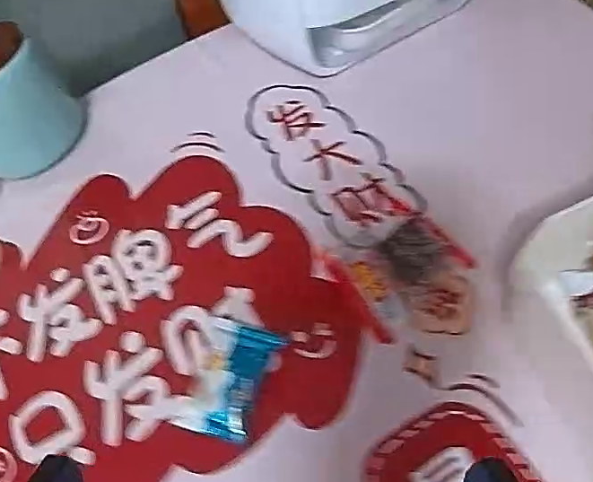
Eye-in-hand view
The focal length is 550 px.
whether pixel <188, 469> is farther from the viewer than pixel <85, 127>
no

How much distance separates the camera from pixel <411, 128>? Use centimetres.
roughly 47.1 cm

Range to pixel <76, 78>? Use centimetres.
roughly 60.2 cm

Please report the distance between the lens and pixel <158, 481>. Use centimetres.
roughly 32.6 cm

